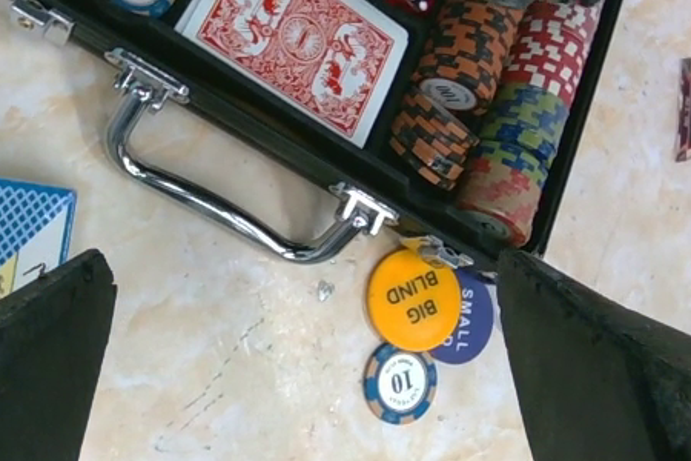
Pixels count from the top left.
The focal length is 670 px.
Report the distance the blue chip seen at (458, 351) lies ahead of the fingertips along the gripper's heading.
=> 6.7 centimeters
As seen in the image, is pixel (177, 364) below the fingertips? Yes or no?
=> Yes
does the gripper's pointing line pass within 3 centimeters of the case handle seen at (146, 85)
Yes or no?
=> No
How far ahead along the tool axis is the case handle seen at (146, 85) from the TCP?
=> 10.6 centimeters
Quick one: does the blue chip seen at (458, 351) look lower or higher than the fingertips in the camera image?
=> Lower
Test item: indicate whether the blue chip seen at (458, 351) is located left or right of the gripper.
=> Right
